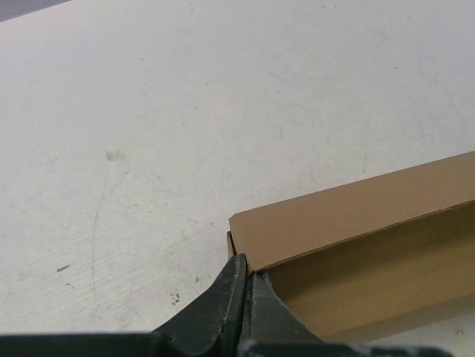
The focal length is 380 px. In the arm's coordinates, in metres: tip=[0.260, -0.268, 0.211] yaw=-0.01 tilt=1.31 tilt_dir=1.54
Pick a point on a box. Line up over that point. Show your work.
Box: pixel (377, 257)
Where the gripper would land: (241, 339)
Gap right in the picture ≈ 0.069 m
Gap up in the picture ≈ 0.021 m
Picture right, in the arm's axes = (cos(yaw), sin(yaw)) = (cos(-0.01), sin(-0.01)) = (1.000, -0.010)
Picture up, in the arm's axes = (-sin(yaw), cos(yaw)) = (0.010, 1.000)
Move = gap right × picture right + gap up × picture up = 0.069 × (1.000, -0.010) + 0.021 × (0.010, 1.000) = (0.069, 0.020) m
Goal = tip + move = (0.260, -0.268) + (0.069, 0.020) = (0.329, -0.248) m
Distance to move = √(0.069² + 0.020²) = 0.072 m
Lined up to begin with (within 0.02 m)? 0.072 ≥ 0.02, so no
